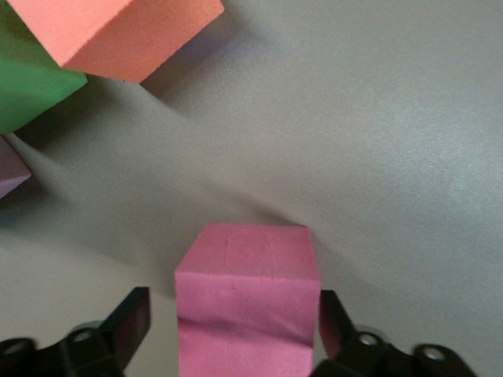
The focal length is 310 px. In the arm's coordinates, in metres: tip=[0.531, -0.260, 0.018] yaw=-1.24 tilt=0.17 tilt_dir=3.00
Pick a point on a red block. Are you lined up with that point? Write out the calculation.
Red block: at (247, 302)
Spot straight below the gripper: (234, 306)
Offset right in the image ~ 0.010 m
Offset up in the image ~ 0.026 m
Image right, in the arm's axes = (cos(yaw), sin(yaw)) = (cos(-1.24), sin(-1.24)) = (0.325, -0.946)
Image up, in the arm's axes = (-sin(yaw), cos(yaw)) = (0.946, 0.325)
Move = offset right * image right + offset up * image up = 0.010 * (0.325, -0.946) + 0.026 * (0.946, 0.325) = (0.028, -0.001) m
Target = tip + move = (0.531, -0.260) + (0.028, -0.001) = (0.559, -0.261) m
Distance to move = sqrt(0.028**2 + (-0.001)**2) = 0.028 m
Lined up (within 0.02 m)? 0.028 >= 0.02, so no
